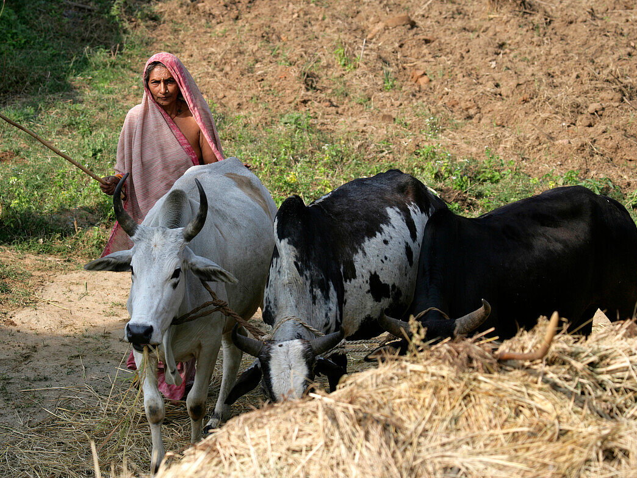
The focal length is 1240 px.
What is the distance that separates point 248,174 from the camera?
34.8ft

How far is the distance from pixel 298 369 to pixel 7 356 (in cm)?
479

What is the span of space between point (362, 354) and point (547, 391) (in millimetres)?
6298

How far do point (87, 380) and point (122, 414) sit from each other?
3.34 feet

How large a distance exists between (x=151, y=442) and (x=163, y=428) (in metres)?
0.52

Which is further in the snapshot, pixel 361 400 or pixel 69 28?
pixel 69 28

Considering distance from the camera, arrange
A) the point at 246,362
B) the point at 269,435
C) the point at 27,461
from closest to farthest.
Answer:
1. the point at 269,435
2. the point at 27,461
3. the point at 246,362

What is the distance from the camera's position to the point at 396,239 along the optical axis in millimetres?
8923

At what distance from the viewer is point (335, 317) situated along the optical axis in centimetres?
791

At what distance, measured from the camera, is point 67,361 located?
34.1 feet

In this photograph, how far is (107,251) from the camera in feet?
32.2

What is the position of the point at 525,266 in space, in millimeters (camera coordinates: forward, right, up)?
(8409, 1404, -187)

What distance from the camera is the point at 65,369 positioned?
1014 centimetres

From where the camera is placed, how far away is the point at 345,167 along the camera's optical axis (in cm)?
1738

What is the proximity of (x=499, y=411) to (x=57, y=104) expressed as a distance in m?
16.6

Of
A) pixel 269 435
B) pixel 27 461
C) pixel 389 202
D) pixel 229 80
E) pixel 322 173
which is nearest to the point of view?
pixel 269 435

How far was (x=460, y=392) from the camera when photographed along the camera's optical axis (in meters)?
4.60

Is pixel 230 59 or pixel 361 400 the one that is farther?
pixel 230 59

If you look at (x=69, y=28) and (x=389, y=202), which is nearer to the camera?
(x=389, y=202)

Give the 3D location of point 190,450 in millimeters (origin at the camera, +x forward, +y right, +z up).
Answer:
(4694, -486, -804)

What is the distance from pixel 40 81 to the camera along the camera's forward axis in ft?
69.4

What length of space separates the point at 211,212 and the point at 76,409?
179cm

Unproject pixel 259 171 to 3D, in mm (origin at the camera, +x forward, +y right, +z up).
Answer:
(17170, -826, 932)
